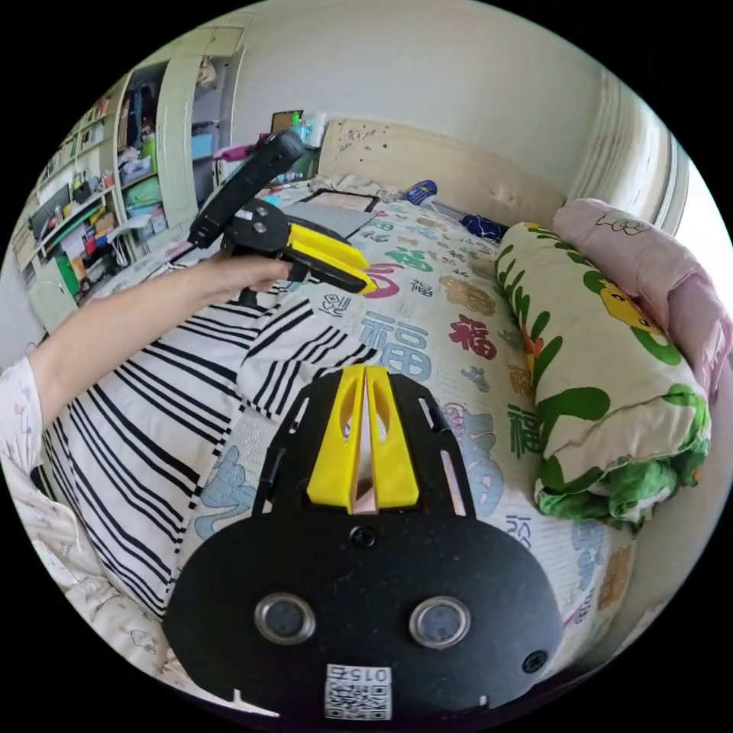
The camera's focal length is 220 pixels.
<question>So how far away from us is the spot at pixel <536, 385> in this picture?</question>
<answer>33.8 cm</answer>
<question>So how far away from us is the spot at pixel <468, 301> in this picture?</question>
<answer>54.7 cm</answer>
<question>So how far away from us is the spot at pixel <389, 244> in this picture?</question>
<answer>67.9 cm</answer>
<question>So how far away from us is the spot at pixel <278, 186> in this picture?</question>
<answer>108.7 cm</answer>
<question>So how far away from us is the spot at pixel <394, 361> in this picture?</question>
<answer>36.7 cm</answer>
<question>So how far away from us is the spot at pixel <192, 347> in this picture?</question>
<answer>30.7 cm</answer>
